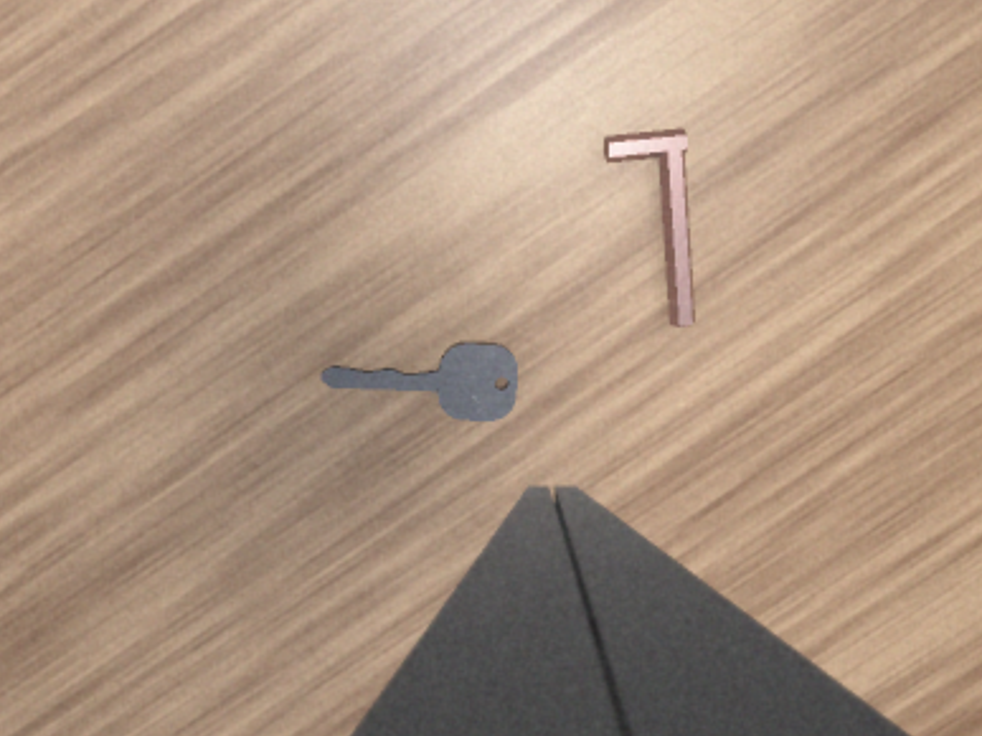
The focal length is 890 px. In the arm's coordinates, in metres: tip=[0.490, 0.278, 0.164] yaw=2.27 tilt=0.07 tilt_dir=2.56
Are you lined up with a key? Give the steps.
Key: pixel (452, 381)
Going straight down, the gripper lands at: (482, 311)
Gap right in the image ~ -0.008 m
Gap up in the image ~ -0.019 m
Image right, in the arm's axes = (cos(yaw), sin(yaw)) = (cos(2.27), sin(2.27)) = (-0.644, 0.765)
Image up, in the arm's axes = (-sin(yaw), cos(yaw)) = (-0.765, -0.644)
Move = gap right * image right + gap up * image up = -0.008 * (-0.644, 0.765) + (-0.019) * (-0.765, -0.644) = (0.020, 0.006) m
Goal = tip + move = (0.490, 0.278) + (0.020, 0.006) = (0.510, 0.284) m
Length of the move = sqrt(0.020**2 + 0.006**2) = 0.021 m
Lined up (within 0.02 m)? 0.021 >= 0.02, so no
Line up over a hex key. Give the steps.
Hex key: pixel (673, 209)
Going straight down, the gripper lands at: (482, 311)
Gap right in the image ~ 0.054 m
Gap up in the image ~ 0.029 m
Image right, in the arm's axes = (cos(yaw), sin(yaw)) = (cos(2.27), sin(2.27)) = (-0.644, 0.765)
Image up, in the arm's axes = (-sin(yaw), cos(yaw)) = (-0.765, -0.644)
Move = gap right * image right + gap up * image up = 0.054 * (-0.644, 0.765) + 0.029 * (-0.765, -0.644) = (-0.057, 0.023) m
Goal = tip + move = (0.490, 0.278) + (-0.057, 0.023) = (0.433, 0.301) m
Length of the move = sqrt((-0.057)**2 + 0.023**2) = 0.061 m
Lined up to begin with (within 0.02 m)? 0.061 >= 0.02, so no
